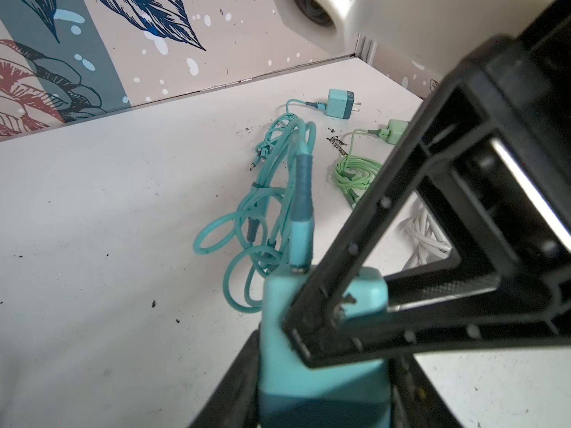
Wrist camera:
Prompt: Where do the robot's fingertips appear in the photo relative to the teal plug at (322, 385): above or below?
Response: above

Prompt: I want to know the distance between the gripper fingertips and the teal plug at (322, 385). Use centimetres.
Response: 1.9

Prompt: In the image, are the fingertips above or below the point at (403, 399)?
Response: above

